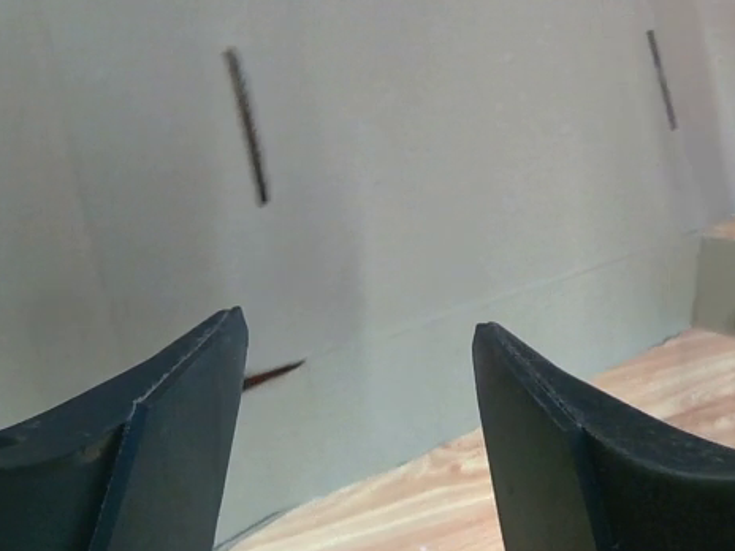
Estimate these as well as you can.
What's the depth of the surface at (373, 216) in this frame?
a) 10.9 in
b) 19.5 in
a)
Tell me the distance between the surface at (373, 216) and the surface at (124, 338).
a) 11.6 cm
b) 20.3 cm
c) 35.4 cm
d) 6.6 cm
a)
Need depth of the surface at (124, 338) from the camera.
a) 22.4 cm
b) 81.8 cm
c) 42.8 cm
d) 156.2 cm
a)
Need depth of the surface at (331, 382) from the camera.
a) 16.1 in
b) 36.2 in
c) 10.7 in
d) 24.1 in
c)
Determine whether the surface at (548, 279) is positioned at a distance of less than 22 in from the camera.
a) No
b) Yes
b)
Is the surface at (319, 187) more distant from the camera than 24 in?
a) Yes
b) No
b)
